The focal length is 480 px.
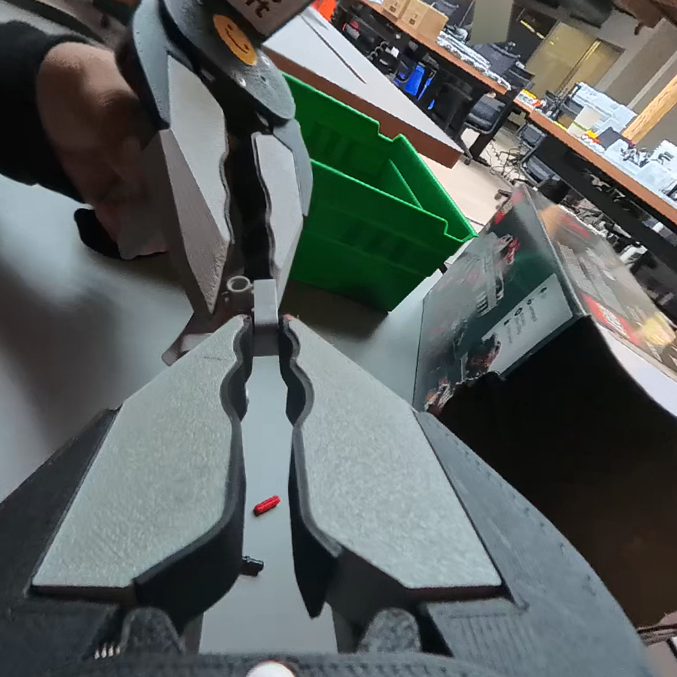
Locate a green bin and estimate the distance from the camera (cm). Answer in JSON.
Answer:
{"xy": [363, 198], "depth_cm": 36.9}

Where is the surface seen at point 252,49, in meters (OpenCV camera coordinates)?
(-0.045, -0.135, 0.229)

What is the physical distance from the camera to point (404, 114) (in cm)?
87.8

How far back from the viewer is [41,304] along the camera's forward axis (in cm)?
24.8

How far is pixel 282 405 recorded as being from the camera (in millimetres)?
299

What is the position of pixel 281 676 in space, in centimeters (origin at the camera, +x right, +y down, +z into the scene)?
(-0.7, 3.7, 4.9)

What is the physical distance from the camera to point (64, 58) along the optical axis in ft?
0.708

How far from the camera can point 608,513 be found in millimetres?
285

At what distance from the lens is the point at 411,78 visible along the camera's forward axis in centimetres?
388.1

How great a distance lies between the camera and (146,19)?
6.77 inches

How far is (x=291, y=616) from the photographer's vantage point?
0.205m
